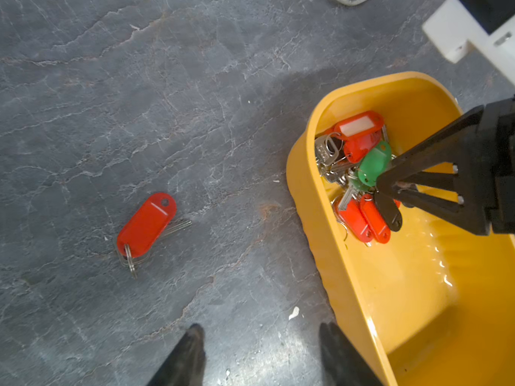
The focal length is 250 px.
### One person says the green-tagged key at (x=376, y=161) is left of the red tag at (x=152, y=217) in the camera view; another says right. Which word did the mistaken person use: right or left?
left

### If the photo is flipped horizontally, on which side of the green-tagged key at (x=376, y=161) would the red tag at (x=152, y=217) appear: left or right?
right

